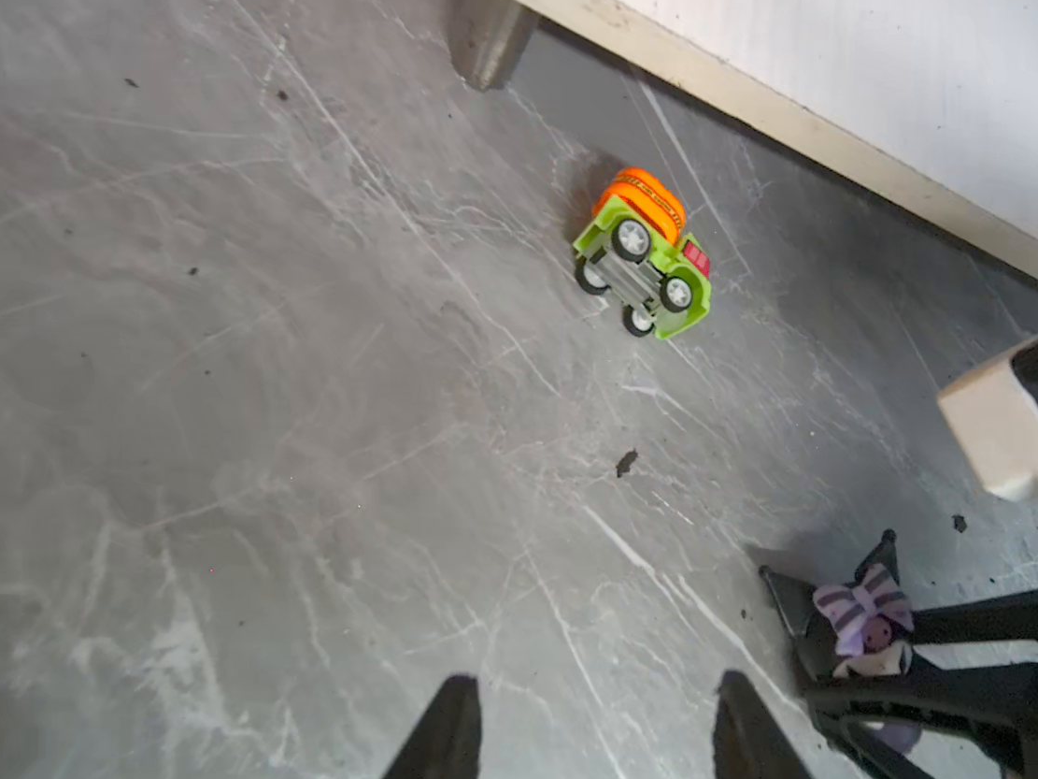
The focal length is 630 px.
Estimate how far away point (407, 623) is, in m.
0.174
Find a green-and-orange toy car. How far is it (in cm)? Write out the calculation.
Pixel: (641, 262)
Opposite edges: (594, 211), (706, 313)
Apparent size = sqrt((706 - 594)^2 + (313 - 211)^2) = 151 px
Actual size: about 4.8 cm
Distance from the camera = focal length * actual size / apparent size = 630 * 4.8 / 151 = 20.0 cm
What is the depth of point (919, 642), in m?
0.213
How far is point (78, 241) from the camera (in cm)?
16.1
